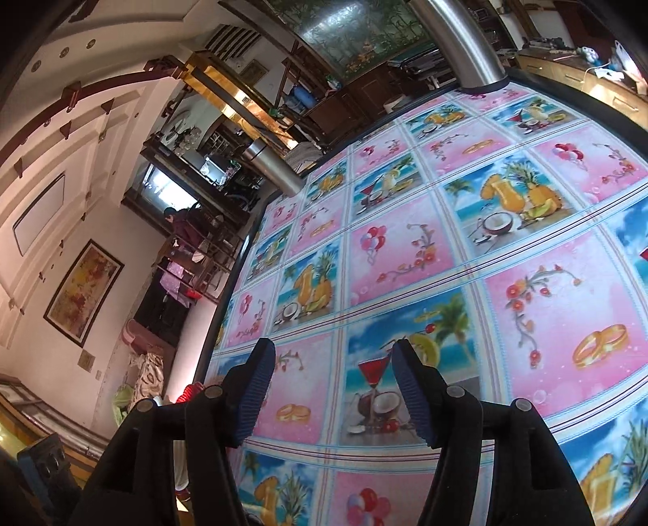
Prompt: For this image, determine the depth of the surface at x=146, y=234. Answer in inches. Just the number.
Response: 165.6

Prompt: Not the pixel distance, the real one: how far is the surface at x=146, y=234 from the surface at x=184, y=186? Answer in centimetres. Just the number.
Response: 158.5

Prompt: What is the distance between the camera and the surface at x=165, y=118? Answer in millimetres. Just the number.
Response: 2800

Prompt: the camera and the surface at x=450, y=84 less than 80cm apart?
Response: yes

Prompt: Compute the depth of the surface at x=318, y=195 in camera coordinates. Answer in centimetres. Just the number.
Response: 53.5

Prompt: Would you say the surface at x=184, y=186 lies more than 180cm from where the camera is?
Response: yes

